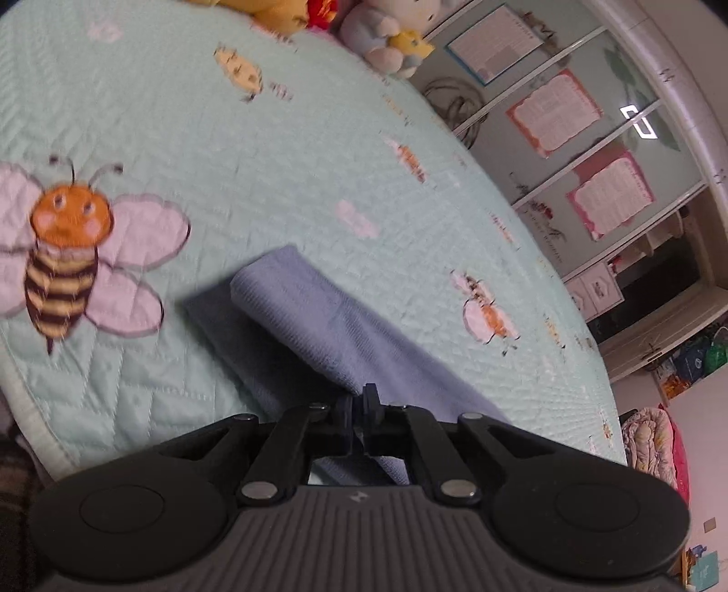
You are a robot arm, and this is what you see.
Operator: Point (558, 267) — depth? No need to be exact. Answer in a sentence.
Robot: From where the picture was taken, point (558, 267) is about 229cm away.
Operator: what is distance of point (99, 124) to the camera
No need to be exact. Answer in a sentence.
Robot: In camera coordinates, point (99, 124) has a depth of 16cm.
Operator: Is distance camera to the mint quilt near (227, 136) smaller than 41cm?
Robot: Yes
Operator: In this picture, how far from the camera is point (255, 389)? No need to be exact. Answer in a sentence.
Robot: From the viewpoint of this photo, point (255, 389) is 16cm away.
